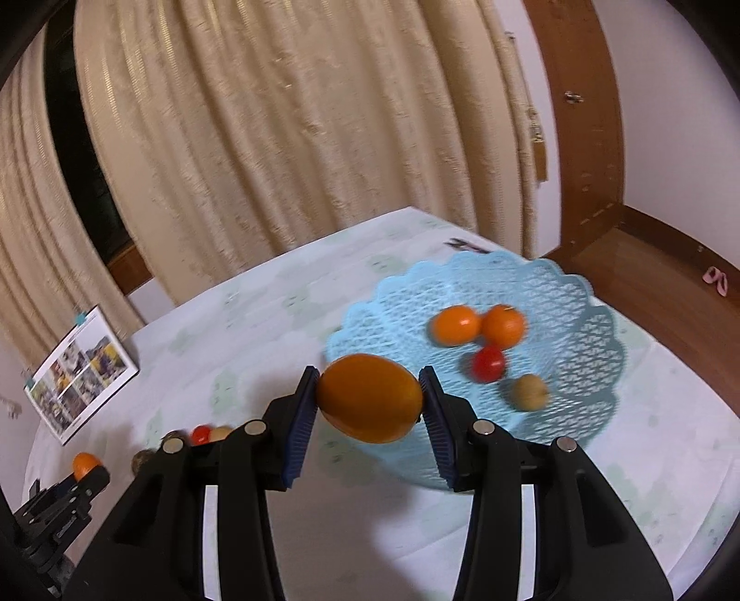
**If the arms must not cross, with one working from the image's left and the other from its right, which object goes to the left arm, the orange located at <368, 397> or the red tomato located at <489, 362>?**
the orange

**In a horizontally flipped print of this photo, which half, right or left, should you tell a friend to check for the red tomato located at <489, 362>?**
left

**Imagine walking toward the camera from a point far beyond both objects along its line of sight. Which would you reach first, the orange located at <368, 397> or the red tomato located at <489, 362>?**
the red tomato

